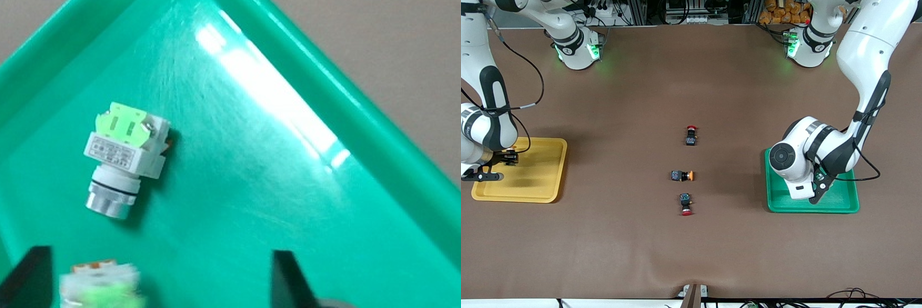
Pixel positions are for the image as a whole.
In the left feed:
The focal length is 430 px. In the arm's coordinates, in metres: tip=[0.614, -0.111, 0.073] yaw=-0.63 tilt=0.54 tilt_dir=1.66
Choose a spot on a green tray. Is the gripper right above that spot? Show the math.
Green tray: at (363, 212)
Spot straight below the gripper: (221, 272)
Offset right in the picture ≈ 0.075 m
Offset up in the picture ≈ 0.026 m
Picture right, in the arm's axes = (cos(yaw), sin(yaw)) = (cos(-0.63), sin(-0.63)) = (0.808, -0.589)
Picture up, in the arm's axes = (-sin(yaw), cos(yaw)) = (0.589, 0.808)
Move = offset right * picture right + offset up * picture up = 0.075 * (0.808, -0.589) + 0.026 * (0.589, 0.808) = (0.076, -0.023) m
Target = tip + move = (0.614, -0.111) + (0.076, -0.023) = (0.690, -0.134) m
Distance to move = sqrt(0.076^2 + (-0.023)^2) = 0.079 m
Lined up (within 0.02 m)? 0.079 >= 0.02, so no
